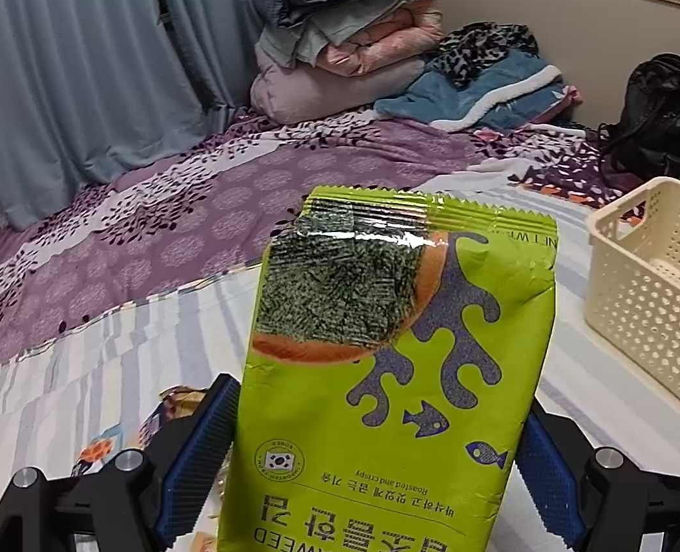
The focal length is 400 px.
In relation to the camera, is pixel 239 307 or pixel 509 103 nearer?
pixel 239 307

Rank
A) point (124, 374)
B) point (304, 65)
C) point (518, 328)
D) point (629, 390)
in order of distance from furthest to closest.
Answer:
point (304, 65) > point (124, 374) > point (629, 390) > point (518, 328)

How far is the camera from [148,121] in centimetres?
119.0

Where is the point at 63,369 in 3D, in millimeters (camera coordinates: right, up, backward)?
(-448, -149, -516)

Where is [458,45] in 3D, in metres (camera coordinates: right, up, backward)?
(0.357, 0.716, -1.044)

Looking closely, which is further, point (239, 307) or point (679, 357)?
point (239, 307)

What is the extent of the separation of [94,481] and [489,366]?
96mm

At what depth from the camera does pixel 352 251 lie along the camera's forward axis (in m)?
0.10

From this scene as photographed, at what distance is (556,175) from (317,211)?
0.82 m

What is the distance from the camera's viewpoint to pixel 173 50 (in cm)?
106.4

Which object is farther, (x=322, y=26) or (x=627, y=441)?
(x=322, y=26)

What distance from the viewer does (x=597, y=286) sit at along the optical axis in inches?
11.57

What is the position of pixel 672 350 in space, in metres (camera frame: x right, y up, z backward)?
(0.261, -0.060, -0.229)

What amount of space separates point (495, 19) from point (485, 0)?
0.279 ft

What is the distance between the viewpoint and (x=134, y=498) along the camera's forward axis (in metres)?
0.06

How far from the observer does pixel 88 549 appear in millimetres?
230

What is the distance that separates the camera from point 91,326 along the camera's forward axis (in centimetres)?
60.1

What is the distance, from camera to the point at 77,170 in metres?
1.15

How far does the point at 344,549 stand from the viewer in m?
0.09

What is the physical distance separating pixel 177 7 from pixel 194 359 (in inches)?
47.09

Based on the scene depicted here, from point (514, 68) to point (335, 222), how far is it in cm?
119.4

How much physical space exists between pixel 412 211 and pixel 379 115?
114.8 cm

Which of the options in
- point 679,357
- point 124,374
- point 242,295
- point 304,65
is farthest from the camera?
point 304,65
